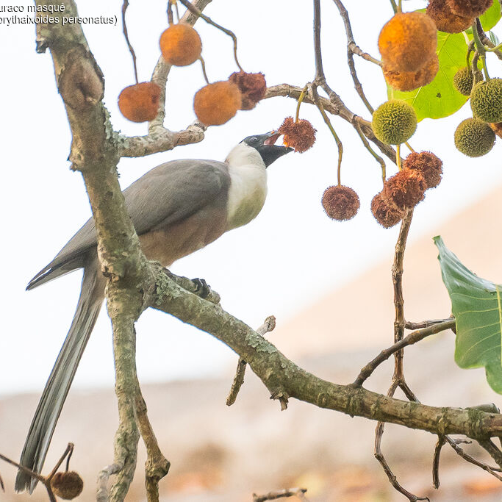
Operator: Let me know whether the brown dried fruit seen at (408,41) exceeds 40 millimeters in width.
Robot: yep
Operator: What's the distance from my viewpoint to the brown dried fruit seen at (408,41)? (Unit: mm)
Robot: It's about 768 millimeters away.
